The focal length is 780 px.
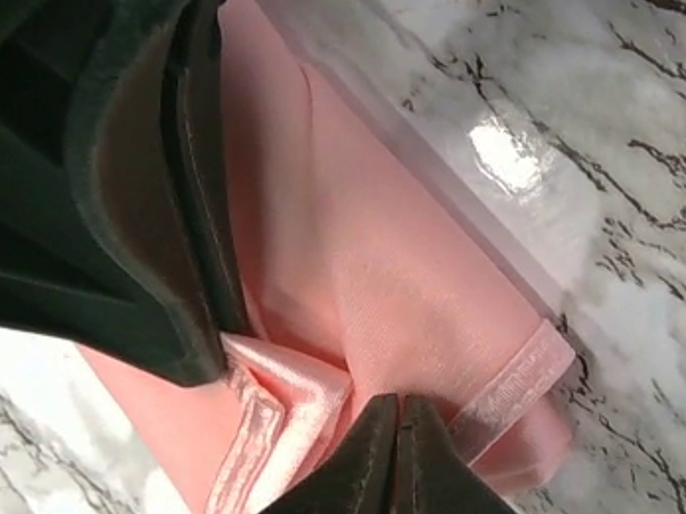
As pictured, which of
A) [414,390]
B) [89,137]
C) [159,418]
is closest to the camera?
[89,137]

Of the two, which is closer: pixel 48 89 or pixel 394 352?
pixel 48 89

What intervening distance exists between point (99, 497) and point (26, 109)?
16.4 centimetres

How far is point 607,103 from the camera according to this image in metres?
0.13

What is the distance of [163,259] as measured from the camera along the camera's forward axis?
121mm

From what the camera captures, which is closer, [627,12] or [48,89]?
[48,89]

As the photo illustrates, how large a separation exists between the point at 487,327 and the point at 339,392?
0.03 m

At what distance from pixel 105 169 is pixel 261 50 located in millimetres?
72

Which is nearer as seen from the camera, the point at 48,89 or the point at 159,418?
the point at 48,89

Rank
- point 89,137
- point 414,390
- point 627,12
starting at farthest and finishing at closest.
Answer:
point 414,390 → point 627,12 → point 89,137

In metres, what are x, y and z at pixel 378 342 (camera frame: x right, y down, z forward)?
(0.007, 0.017, 0.148)

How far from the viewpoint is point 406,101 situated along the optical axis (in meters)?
0.15

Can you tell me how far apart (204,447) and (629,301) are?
9.8cm

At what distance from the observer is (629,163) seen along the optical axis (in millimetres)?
127

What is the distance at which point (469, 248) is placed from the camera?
14.2cm

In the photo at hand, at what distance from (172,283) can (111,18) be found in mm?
67

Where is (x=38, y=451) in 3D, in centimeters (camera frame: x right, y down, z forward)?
(-8.8, 5.7, 23.3)

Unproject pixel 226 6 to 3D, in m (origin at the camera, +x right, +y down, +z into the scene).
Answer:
(-0.022, -0.048, 0.158)

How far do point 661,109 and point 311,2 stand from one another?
0.223 feet

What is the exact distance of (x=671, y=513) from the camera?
13.8 centimetres

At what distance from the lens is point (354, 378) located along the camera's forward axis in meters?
0.15

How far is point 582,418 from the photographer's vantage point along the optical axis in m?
0.14

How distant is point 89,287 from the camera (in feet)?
0.44
